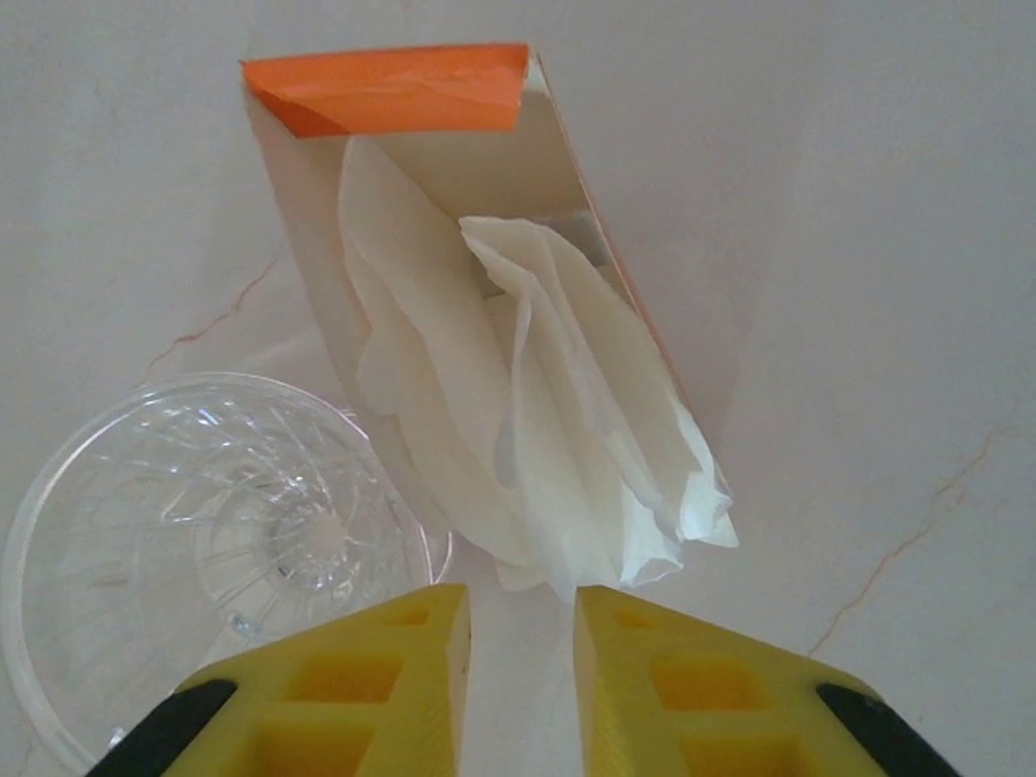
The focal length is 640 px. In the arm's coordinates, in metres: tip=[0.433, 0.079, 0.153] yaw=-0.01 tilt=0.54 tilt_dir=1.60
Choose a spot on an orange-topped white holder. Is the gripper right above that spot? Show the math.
Orange-topped white holder: pixel (389, 89)
Spot straight below the gripper: (532, 510)
Offset right in the image ~ -0.024 m
Offset up in the image ~ 0.087 m
Image right, in the arm's axes = (cos(yaw), sin(yaw)) = (cos(-0.01), sin(-0.01)) = (1.000, -0.010)
Image up, in the arm's axes = (-sin(yaw), cos(yaw)) = (0.010, 1.000)
Move = offset right * image right + offset up * image up = -0.024 * (1.000, -0.010) + 0.087 * (0.010, 1.000) = (-0.023, 0.087) m
Goal = tip + move = (0.433, 0.079) + (-0.023, 0.087) = (0.410, 0.166) m
Length of the move = sqrt((-0.023)**2 + 0.087**2) = 0.090 m
Lined up (within 0.02 m)? 0.090 >= 0.02, so no
